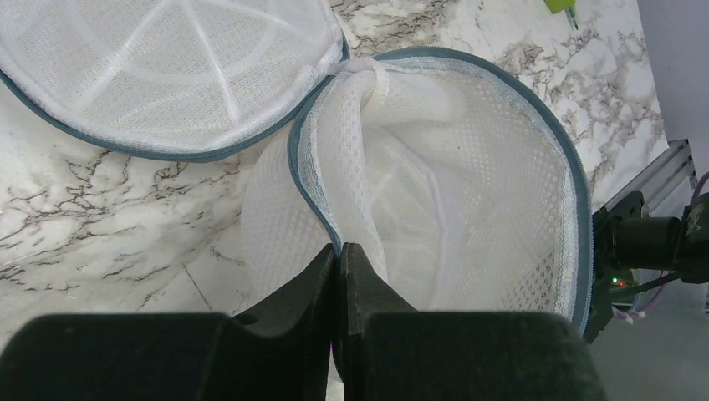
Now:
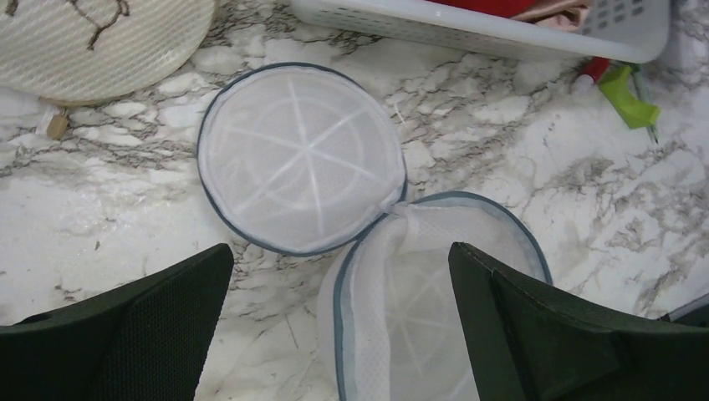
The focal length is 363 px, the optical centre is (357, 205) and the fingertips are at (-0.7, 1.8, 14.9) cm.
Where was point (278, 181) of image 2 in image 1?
[141, 44]
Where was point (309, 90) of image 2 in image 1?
out of view
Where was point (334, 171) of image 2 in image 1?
[232, 22]
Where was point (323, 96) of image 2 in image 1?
out of view
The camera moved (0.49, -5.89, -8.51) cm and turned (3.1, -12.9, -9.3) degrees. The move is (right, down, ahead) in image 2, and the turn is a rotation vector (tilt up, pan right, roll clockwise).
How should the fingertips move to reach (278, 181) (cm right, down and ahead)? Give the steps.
Same point in image 1: (141, 44)
Lens distortion: small
With the camera's turn undone = (141, 44) rotated by (-3.1, 12.9, 9.3) degrees = (266, 57)
Disparity in y = 57 − 181 = -124 px
Pixels from centre = 57 − 205 = -148 px
Depth = (focal length × move down − pixels from centre × move ahead) ÷ disparity = (363 × (-5.89) − (-148) × (-8.51)) ÷ (-124) = (-2138.07 − 1259.48) ÷ (-124) = -3397.55 ÷ (-124) = 27.4 cm
Right of the camera = (x − centre x) × depth ÷ focal length = (278 − 357) × 27.4 ÷ 363 = -6.0 cm
Down from the camera = (y − centre y) × depth ÷ focal length = (181 − 205) × 27.4 ÷ 363 = -1.8 cm
Offset = (right, down, depth) − fingertips = (-6.0, -1.8, 27.4) − (-0.7, 1.8, 14.9) = (-5.3, -3.6, 12.5) cm
Is that point where the fingertips would close? no
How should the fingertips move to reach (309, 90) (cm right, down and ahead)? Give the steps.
Same point in image 1: out of view, so can't triangulate
Depth by eye ≈ 29.8 cm
Right of the camera = (x − centre x) × depth ÷ focal length = (309 − 357) × 29.8 ÷ 363 = -3.9 cm
Down from the camera = (y − centre y) × depth ÷ focal length = (90 − 205) × 29.8 ÷ 363 = -9.4 cm
Offset = (right, down, depth) − fingertips = (-3.9, -9.4, 29.8) − (-0.7, 1.8, 14.9) = (-3.2, -11.2, 14.9) cm
Is that point where the fingertips would close? no
